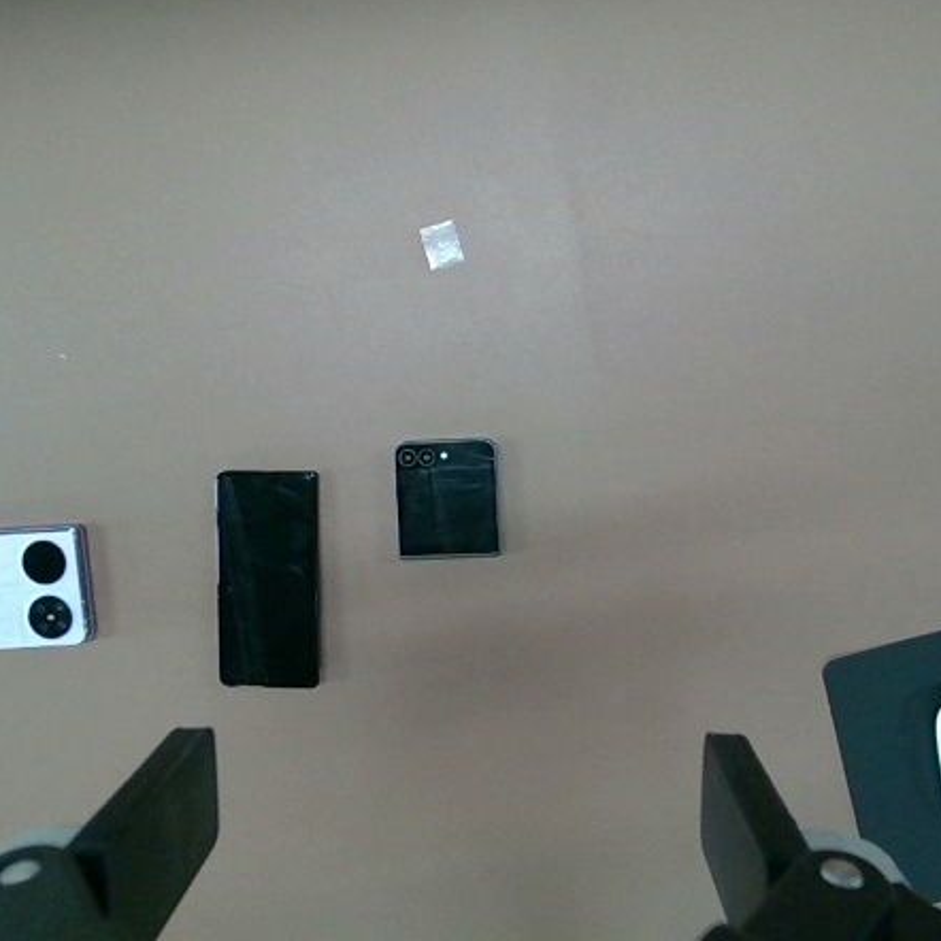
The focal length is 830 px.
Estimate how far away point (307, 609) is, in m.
0.586
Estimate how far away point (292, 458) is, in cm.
58.9
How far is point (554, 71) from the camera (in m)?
0.563
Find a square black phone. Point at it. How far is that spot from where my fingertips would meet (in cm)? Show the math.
Where the fingertips would meet: pixel (461, 751), depth ≈ 16.4 cm
Square black phone: pixel (448, 477), depth ≈ 58.1 cm
Ahead = object depth - fingertip depth = 58.1 - 16.4 = 41.7 cm
Right of the fingertips ≈ -3.5 cm
Down from the fingertips ≈ -3.5 cm
Straight-line distance = sqrt(ahead^2 + right^2 + down^2) = sqrt(41.7^2 + (-3.5)^2 + (-3.5)^2) = 42.0 cm
